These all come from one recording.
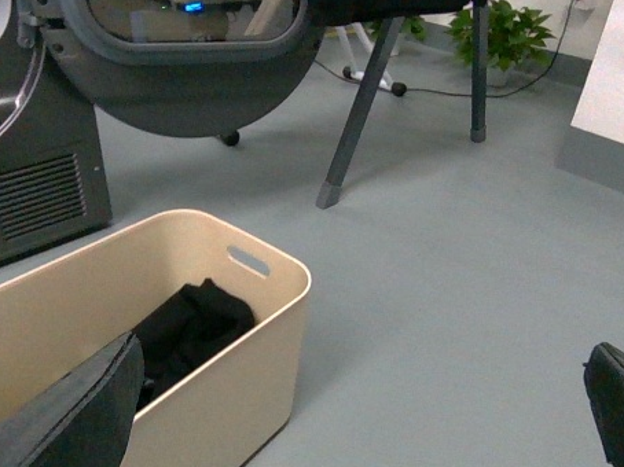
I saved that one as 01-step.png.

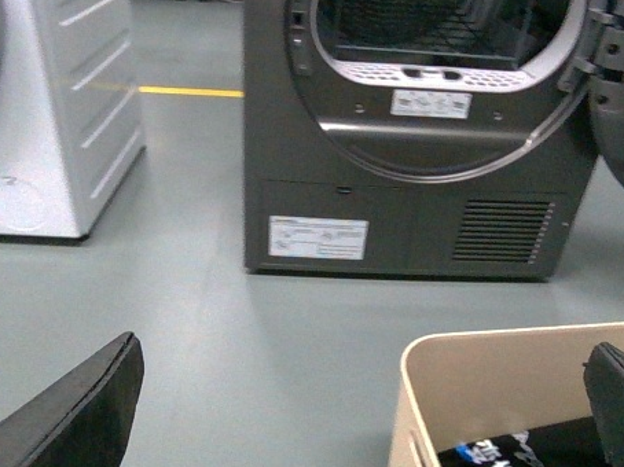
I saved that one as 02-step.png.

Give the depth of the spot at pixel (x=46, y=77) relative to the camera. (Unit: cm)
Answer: 92.8 cm.
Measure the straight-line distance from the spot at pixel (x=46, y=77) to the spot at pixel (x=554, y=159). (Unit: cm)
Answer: 87.7 cm.
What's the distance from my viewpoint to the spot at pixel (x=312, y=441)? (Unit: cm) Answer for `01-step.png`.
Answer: 74.6 cm.
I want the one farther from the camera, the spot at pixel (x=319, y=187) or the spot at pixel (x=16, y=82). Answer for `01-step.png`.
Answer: The spot at pixel (x=319, y=187).
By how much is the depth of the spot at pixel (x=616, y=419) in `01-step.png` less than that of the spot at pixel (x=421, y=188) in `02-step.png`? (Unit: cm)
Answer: 88.3 cm.
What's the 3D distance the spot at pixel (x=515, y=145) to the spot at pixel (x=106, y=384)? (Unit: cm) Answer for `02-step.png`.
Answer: 96.4 cm.
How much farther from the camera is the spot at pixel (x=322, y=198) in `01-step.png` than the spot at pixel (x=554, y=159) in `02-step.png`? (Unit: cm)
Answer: 40.0 cm.
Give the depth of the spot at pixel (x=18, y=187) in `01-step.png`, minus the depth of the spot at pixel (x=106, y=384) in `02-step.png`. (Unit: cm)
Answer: 89.1 cm.
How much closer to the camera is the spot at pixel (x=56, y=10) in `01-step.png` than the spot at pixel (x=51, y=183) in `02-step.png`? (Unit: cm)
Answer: 16.0 cm.
